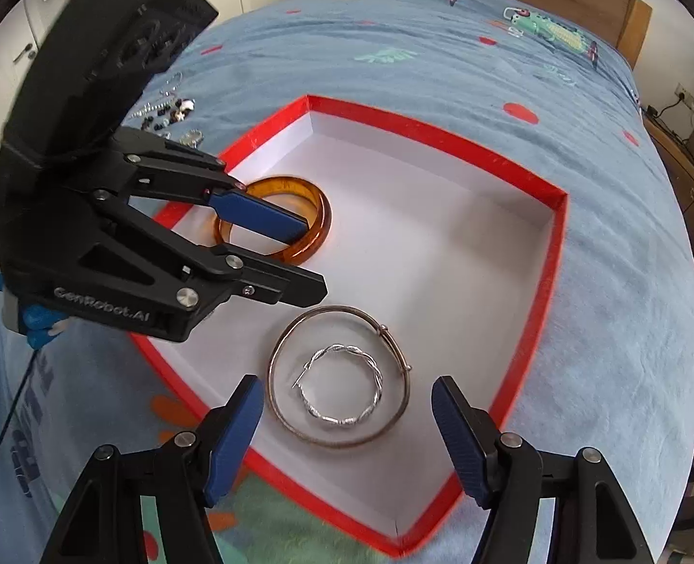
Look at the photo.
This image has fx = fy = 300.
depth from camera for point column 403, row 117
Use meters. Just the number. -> 0.176
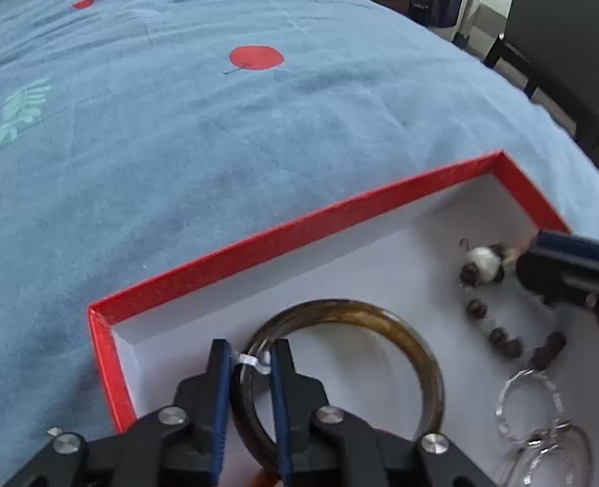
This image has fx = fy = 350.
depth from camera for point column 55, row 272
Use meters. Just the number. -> 0.125
